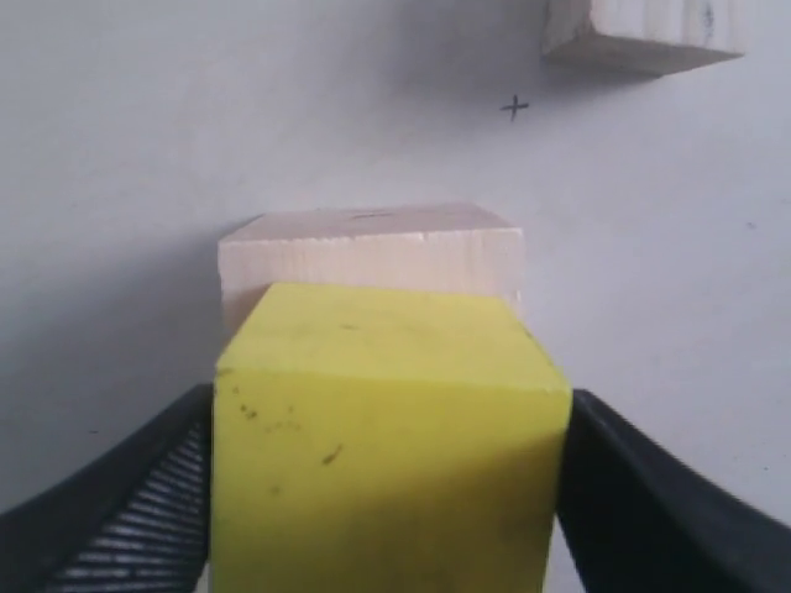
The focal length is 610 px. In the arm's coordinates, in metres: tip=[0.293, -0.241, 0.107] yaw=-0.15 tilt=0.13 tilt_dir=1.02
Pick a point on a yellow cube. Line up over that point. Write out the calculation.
Yellow cube: pixel (391, 423)
Spot straight below the gripper: (401, 431)
Offset right in the picture ~ -0.002 m
Offset up in the picture ~ 0.010 m
Picture right, in the arm's axes = (cos(yaw), sin(yaw)) = (cos(-0.15), sin(-0.15)) = (0.989, -0.149)
Picture up, in the arm's axes = (-sin(yaw), cos(yaw)) = (0.149, 0.989)
Move = offset right * picture right + offset up * picture up = -0.002 * (0.989, -0.149) + 0.010 * (0.149, 0.989) = (0.000, 0.010) m
Target = tip + move = (0.293, -0.241) + (0.000, 0.010) = (0.293, -0.231) m
Distance to move = sqrt(0.000**2 + 0.010**2) = 0.010 m
Lined up before moving (within 0.02 m)? 0.010 < 0.02, so yes
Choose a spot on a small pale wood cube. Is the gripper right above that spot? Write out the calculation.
Small pale wood cube: pixel (658, 37)
Spot straight below the gripper: (401, 431)
Offset right in the picture ~ 0.079 m
Offset up in the picture ~ 0.083 m
Picture right, in the arm's axes = (cos(yaw), sin(yaw)) = (cos(-0.15), sin(-0.15)) = (0.989, -0.149)
Picture up, in the arm's axes = (-sin(yaw), cos(yaw)) = (0.149, 0.989)
Move = offset right * picture right + offset up * picture up = 0.079 * (0.989, -0.149) + 0.083 * (0.149, 0.989) = (0.090, 0.070) m
Target = tip + move = (0.293, -0.241) + (0.090, 0.070) = (0.383, -0.171) m
Distance to move = sqrt(0.090**2 + 0.070**2) = 0.114 m
Lined up (within 0.02 m)? 0.114 >= 0.02, so no
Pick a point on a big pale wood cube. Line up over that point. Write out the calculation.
Big pale wood cube: pixel (446, 247)
Spot straight below the gripper: (401, 431)
Offset right in the picture ~ 0.014 m
Offset up in the picture ~ 0.027 m
Picture right, in the arm's axes = (cos(yaw), sin(yaw)) = (cos(-0.15), sin(-0.15)) = (0.989, -0.149)
Picture up, in the arm's axes = (-sin(yaw), cos(yaw)) = (0.149, 0.989)
Move = offset right * picture right + offset up * picture up = 0.014 * (0.989, -0.149) + 0.027 * (0.149, 0.989) = (0.018, 0.025) m
Target = tip + move = (0.293, -0.241) + (0.018, 0.025) = (0.311, -0.216) m
Distance to move = sqrt(0.018**2 + 0.025**2) = 0.031 m
Lined up before moving (within 0.02 m)? 0.031 >= 0.02, so no
